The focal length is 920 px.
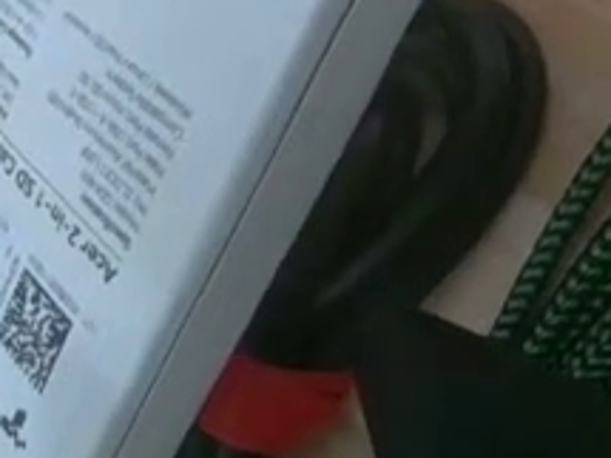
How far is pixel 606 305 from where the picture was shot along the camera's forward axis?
12.3 centimetres

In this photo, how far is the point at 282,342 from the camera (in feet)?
0.431

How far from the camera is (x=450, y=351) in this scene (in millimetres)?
95

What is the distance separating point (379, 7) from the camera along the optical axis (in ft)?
0.329

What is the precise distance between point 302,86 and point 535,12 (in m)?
0.050

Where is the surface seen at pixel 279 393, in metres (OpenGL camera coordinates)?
(-0.004, -0.023, -0.131)

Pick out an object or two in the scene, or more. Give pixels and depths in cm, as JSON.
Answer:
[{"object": "box", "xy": [129, 194], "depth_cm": 11.3}]

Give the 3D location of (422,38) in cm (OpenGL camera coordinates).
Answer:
(1.5, 2.5, -12.7)

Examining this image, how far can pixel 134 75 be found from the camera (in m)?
0.112

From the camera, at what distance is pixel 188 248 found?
108 millimetres

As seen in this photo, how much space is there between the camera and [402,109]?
0.137 m

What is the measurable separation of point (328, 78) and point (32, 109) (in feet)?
0.150

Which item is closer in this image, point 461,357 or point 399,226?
point 461,357

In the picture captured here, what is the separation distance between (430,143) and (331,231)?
0.063 feet

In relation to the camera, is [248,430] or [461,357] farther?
[248,430]

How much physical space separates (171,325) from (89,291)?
0.014m

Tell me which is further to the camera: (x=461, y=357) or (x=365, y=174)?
(x=365, y=174)

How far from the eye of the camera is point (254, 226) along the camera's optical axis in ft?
0.355
